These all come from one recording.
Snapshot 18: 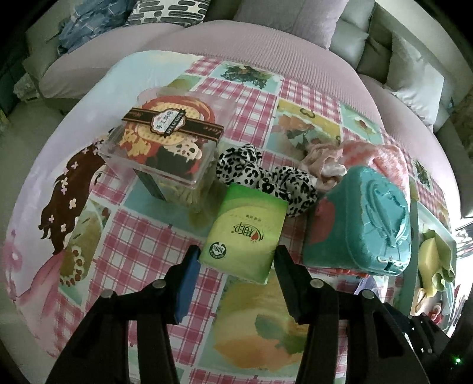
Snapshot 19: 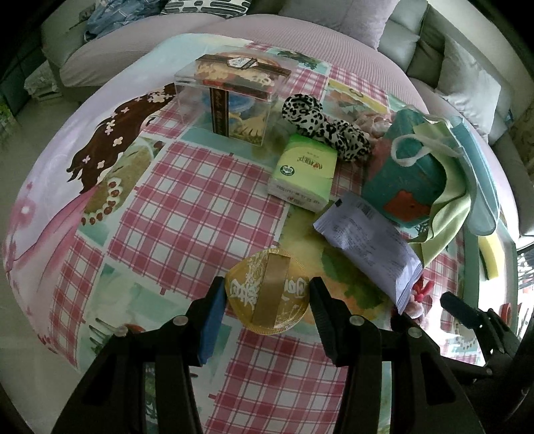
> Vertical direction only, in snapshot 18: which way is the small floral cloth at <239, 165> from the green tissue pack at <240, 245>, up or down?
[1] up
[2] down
[1]
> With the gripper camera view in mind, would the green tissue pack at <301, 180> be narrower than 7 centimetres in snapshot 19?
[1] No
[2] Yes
[2]
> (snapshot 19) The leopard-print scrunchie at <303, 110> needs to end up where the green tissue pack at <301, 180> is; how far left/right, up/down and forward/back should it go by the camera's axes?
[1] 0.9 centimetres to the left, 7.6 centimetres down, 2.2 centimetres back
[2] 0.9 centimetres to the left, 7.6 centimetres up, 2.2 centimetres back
[1]
